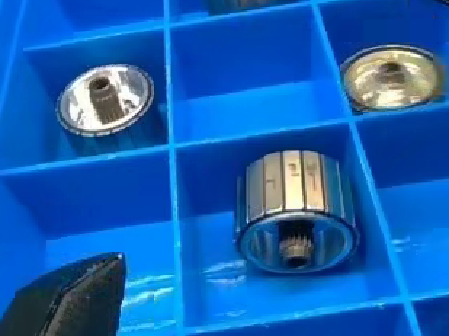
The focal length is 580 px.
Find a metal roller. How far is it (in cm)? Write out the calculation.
Position in the image: (297, 226)
Edge pixels: (297, 150), (297, 272)
Apparent size = 272 - 150 = 122 px
Real size ≈ 3.4 cm
Distance from the camera = focal length · real size / apparent size = 580 · 3.4 / 122 = 16.2 cm
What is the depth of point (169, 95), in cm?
17.7
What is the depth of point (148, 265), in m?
0.176
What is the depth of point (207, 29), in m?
0.197
